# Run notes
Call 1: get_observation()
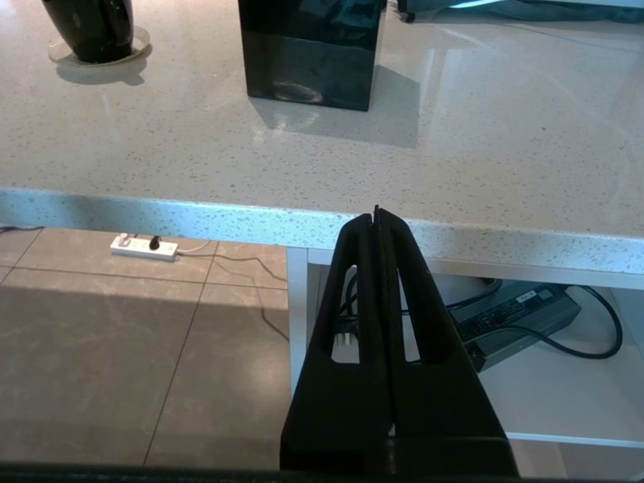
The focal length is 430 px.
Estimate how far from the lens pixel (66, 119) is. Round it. roughly 16 inches
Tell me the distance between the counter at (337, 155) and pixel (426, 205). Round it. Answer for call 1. roughly 4 inches
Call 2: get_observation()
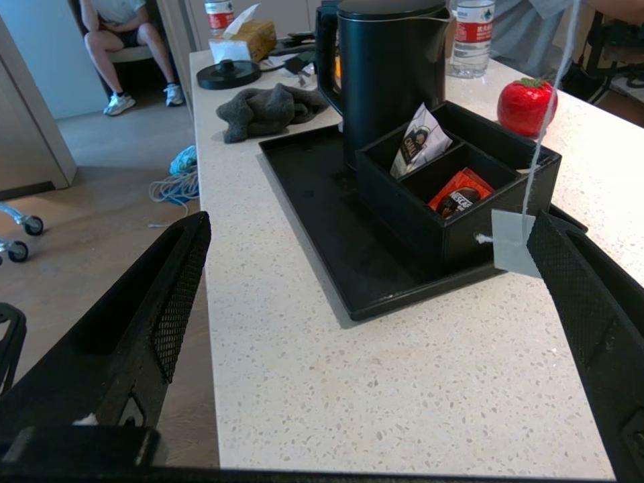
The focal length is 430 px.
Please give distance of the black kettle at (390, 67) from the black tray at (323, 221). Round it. roughly 7 inches
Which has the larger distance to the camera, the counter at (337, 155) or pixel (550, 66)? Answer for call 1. pixel (550, 66)
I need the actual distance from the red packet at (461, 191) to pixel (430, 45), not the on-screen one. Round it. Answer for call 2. roughly 7 inches
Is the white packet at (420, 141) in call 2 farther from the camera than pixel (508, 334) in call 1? nope
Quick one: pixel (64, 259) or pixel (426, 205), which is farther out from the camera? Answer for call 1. pixel (64, 259)
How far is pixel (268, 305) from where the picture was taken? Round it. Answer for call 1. roughly 46 inches
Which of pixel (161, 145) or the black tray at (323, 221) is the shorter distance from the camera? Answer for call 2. the black tray at (323, 221)
